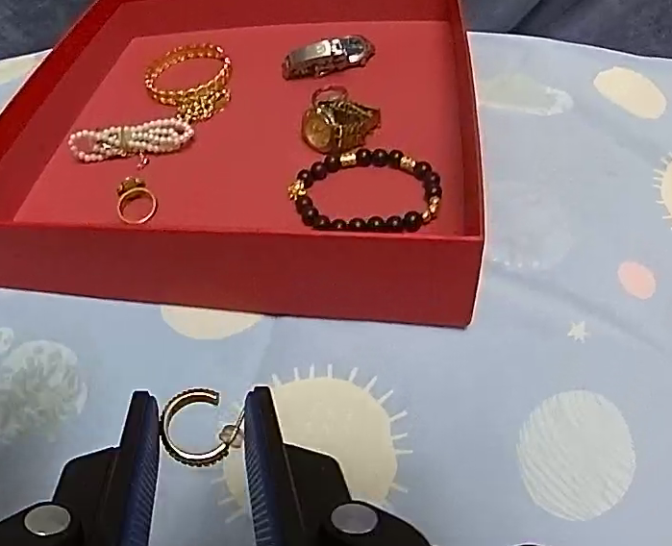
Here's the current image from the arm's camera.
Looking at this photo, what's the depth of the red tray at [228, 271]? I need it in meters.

Approximately 0.216 meters.

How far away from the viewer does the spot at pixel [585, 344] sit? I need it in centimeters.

It's 21.7 centimeters away.

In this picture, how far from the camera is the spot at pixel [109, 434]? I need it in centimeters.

Roughly 20.6 centimeters.

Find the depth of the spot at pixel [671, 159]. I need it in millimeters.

Maybe 277 millimeters.

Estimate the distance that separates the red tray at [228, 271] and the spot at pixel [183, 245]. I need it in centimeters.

~2.0 centimeters

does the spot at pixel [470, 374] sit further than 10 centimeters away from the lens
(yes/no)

yes

